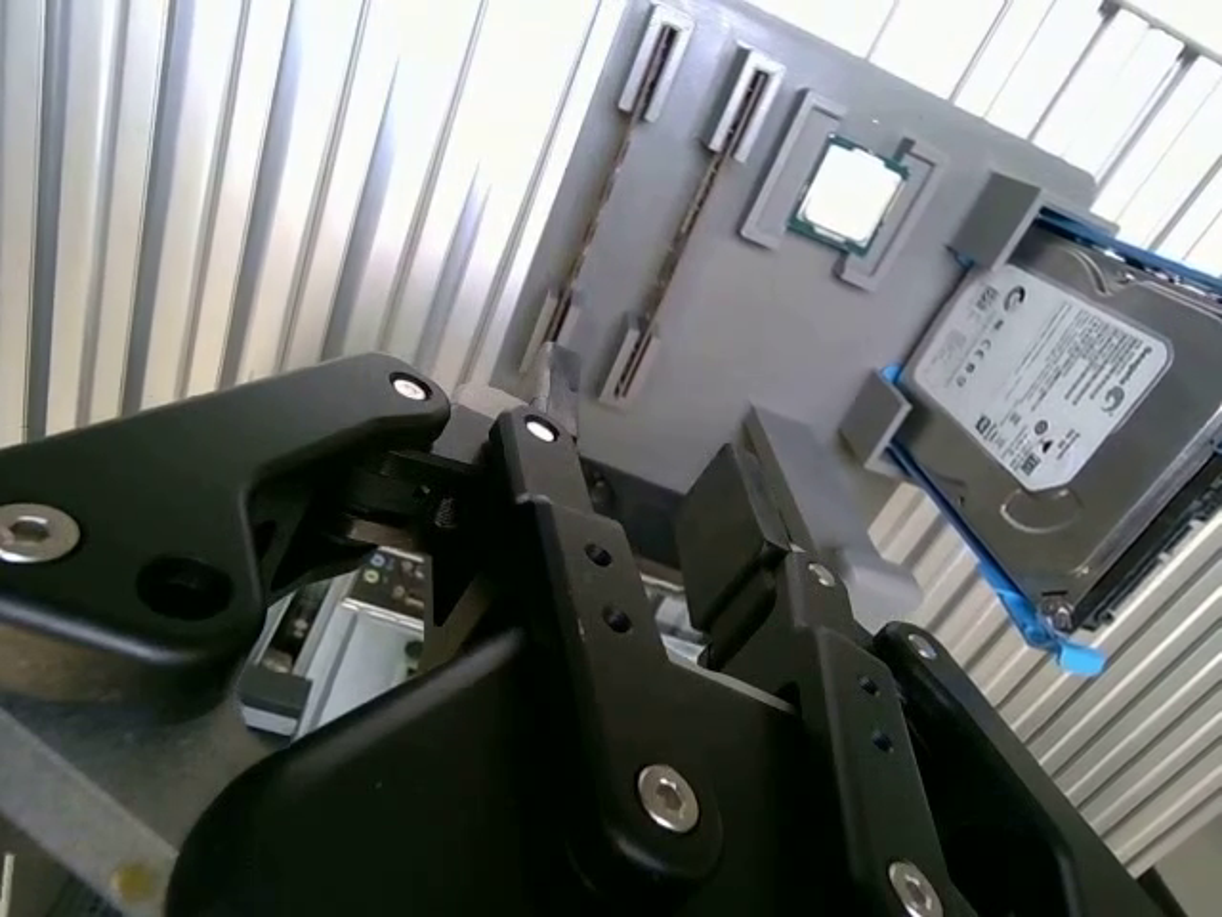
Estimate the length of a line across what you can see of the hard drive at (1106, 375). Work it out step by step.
Real span ≈ 10.1 cm
Opposite edges: (963, 522), (1195, 286)
Span in pixels = √((1195 - 963)² + (522 - 286)²) = 331 px
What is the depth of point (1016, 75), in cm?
29.3
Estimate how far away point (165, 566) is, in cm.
6.3
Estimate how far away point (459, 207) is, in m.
0.31
